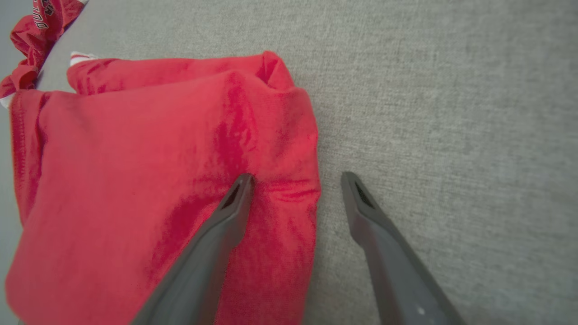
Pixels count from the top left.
camera-to-surface at (395, 199) distance: 8.9 cm.
measured depth of the surface at (484, 134): 8.2 cm.
camera depth of the surface at (470, 48): 9.1 cm.
the surface at (174, 88) camera range: 11.8 cm.
distance from camera to the surface at (422, 111): 9.2 cm.
3D distance between the surface at (484, 134) and the surface at (470, 48): 3.9 cm.
the surface at (358, 20) depth estimate: 11.5 cm.
depth at the surface at (501, 226): 7.4 cm.
